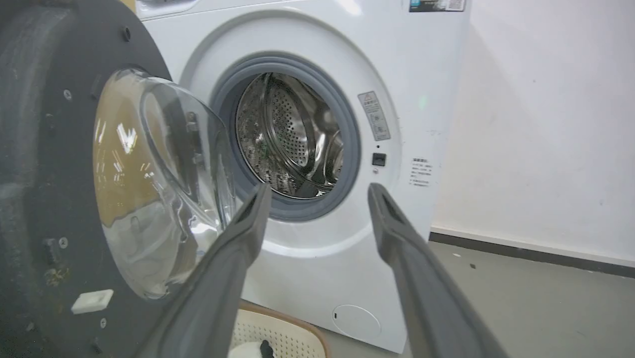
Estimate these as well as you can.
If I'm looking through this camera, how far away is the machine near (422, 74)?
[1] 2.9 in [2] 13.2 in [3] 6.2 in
2
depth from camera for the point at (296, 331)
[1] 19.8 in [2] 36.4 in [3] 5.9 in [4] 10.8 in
1
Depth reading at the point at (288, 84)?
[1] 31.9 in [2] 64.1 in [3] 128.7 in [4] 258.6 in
1
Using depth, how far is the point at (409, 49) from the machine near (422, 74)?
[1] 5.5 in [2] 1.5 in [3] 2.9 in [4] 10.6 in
2
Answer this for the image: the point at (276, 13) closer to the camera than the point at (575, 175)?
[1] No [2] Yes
2
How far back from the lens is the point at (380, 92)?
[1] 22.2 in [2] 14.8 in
2
